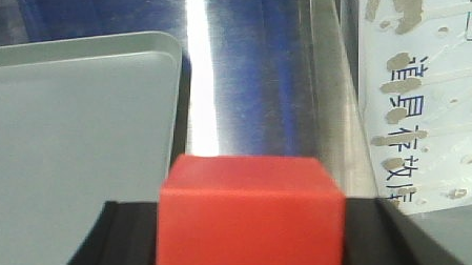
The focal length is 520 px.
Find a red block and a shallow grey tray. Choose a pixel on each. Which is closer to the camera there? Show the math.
Red block: pixel (250, 248), depth ≈ 9.4 cm
Shallow grey tray: pixel (28, 135), depth ≈ 39.8 cm
Depths: 9.4 < 39.8
Closer: red block
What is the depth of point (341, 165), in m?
0.345
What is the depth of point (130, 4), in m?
0.514
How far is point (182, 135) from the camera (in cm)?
38.0
